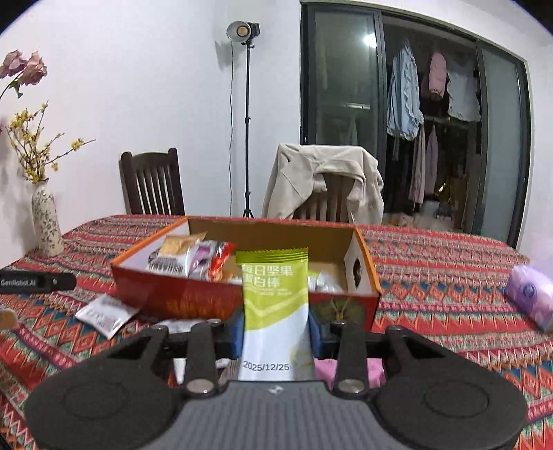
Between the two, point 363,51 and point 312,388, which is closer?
point 312,388

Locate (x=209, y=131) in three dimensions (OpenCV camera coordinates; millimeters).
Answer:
(-442, -776, 1514)

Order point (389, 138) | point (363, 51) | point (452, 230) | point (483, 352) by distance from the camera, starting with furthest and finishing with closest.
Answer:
1. point (452, 230)
2. point (389, 138)
3. point (363, 51)
4. point (483, 352)

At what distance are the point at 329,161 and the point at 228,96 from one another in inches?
41.81

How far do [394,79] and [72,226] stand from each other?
284.7cm

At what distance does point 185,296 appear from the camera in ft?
0.898

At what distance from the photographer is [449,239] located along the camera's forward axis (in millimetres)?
601

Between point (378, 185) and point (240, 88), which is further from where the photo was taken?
point (240, 88)

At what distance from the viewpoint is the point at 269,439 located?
0.040m

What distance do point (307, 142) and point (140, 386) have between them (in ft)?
6.729

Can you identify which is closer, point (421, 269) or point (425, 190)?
point (421, 269)

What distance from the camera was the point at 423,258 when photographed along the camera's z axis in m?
0.486

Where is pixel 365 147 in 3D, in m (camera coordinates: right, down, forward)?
(0.716, -0.837, 1.896)

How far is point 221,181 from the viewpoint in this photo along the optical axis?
174.9cm

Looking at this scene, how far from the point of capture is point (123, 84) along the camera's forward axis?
0.736m

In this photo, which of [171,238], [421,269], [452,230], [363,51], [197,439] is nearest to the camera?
[197,439]

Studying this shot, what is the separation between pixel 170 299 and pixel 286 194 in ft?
3.230

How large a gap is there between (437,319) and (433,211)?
3.651m

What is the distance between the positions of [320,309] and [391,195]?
10.944 feet

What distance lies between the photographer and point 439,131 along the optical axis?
2.611 meters

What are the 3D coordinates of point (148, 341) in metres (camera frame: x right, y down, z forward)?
(-0.045, 0.032, 0.078)

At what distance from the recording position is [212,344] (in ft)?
0.257

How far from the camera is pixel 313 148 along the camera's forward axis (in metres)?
1.163
